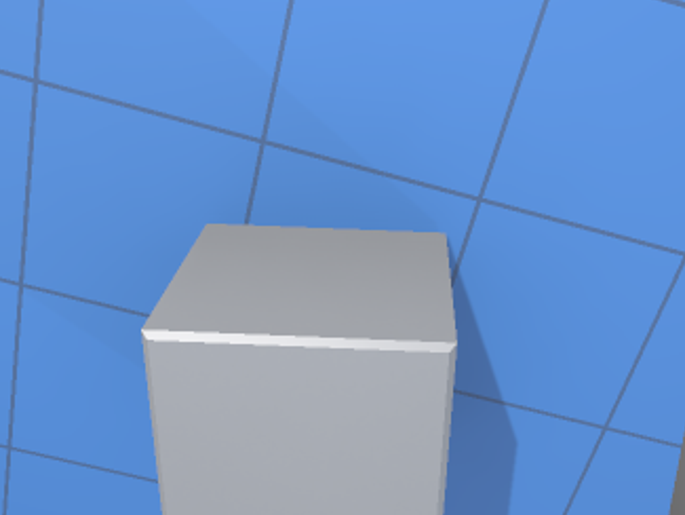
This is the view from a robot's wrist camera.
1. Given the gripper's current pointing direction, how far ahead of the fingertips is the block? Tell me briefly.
0.7 inches from the fingertips.
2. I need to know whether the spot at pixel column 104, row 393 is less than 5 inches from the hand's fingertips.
yep
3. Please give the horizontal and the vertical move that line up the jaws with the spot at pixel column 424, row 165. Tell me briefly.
Shift 0.9 inches to the right and 0.9 inches up.
